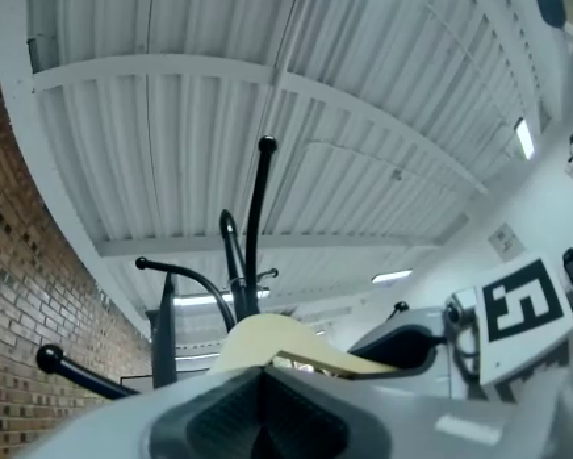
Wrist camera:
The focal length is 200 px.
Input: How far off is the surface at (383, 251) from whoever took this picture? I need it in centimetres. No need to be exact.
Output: 338 centimetres.
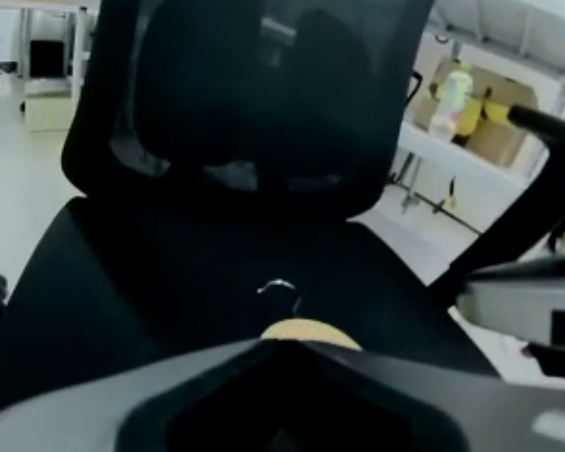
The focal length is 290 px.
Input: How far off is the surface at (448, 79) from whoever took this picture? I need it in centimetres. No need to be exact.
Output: 57 centimetres.
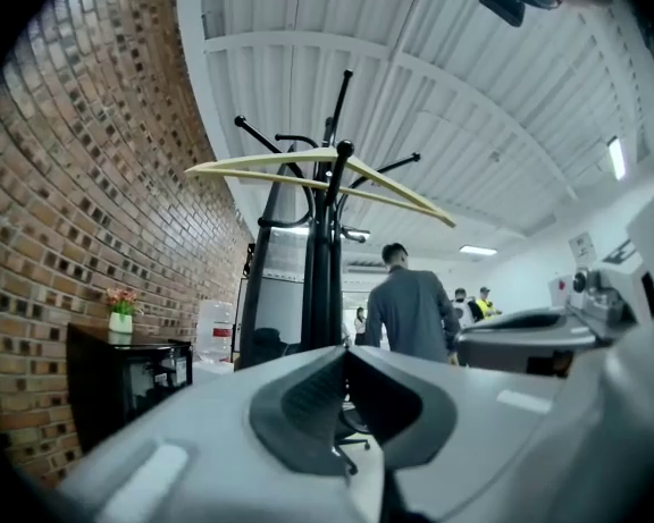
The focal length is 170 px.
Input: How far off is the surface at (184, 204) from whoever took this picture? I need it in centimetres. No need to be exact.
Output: 95 centimetres.
